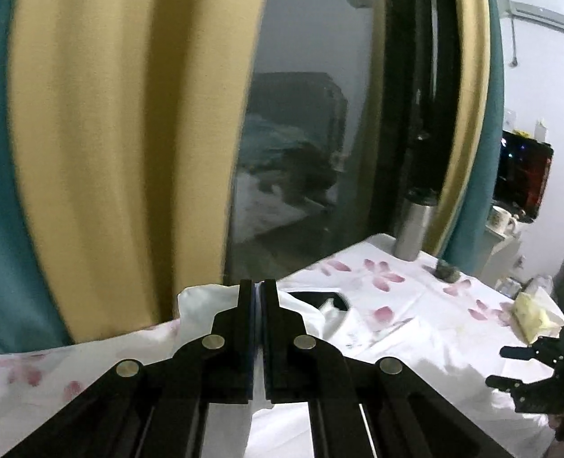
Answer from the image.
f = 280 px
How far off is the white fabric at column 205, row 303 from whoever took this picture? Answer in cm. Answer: 14.7 cm
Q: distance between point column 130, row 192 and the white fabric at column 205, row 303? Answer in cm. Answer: 20.7 cm
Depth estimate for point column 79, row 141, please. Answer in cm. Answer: 20.0 cm
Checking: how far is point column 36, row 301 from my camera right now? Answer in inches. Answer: 10.0 in
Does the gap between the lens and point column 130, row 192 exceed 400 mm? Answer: No
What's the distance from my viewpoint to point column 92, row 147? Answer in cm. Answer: 20.9 cm
